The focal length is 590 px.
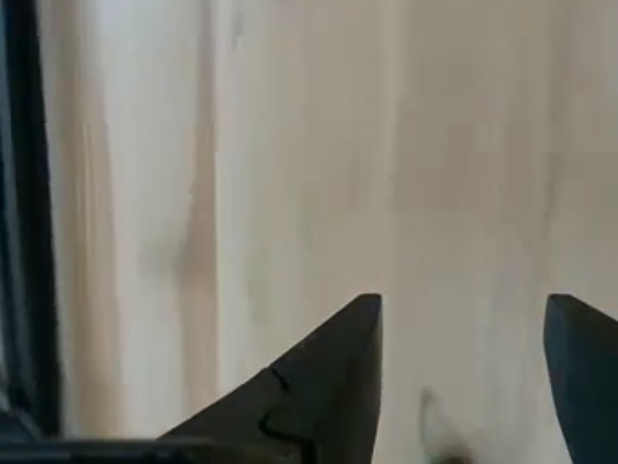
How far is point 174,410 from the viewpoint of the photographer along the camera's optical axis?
0.33 metres

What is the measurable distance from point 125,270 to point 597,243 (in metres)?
0.23

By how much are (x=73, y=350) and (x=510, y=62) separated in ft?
0.89

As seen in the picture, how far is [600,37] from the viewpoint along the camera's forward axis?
0.21 metres

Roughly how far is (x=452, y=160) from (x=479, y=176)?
0.01m

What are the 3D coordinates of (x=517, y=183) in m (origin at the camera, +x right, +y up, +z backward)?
(0.087, 0.020, -0.235)

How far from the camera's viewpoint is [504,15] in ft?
0.74

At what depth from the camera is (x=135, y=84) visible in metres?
0.30

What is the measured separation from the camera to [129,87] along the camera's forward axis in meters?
0.30

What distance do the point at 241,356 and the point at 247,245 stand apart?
0.187 ft

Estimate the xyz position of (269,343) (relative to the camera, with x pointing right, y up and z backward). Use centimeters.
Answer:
(-1.8, -5.4, -29.7)

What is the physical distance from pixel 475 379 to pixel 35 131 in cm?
24.5

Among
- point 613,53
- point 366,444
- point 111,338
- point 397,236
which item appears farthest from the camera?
point 111,338

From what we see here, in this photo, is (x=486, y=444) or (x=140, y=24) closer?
(x=486, y=444)

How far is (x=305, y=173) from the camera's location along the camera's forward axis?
10.71 inches

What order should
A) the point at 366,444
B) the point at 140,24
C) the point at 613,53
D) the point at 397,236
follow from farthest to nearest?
the point at 140,24 > the point at 397,236 > the point at 613,53 > the point at 366,444

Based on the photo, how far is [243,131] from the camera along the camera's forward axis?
280mm

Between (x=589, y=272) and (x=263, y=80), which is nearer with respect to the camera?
(x=589, y=272)

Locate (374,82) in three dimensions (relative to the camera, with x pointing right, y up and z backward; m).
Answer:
(0.029, 0.065, -0.252)

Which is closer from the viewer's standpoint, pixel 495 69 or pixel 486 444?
pixel 495 69

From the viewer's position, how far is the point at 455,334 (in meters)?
0.26

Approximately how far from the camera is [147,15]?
0.946 feet

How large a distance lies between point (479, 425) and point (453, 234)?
3.53 inches
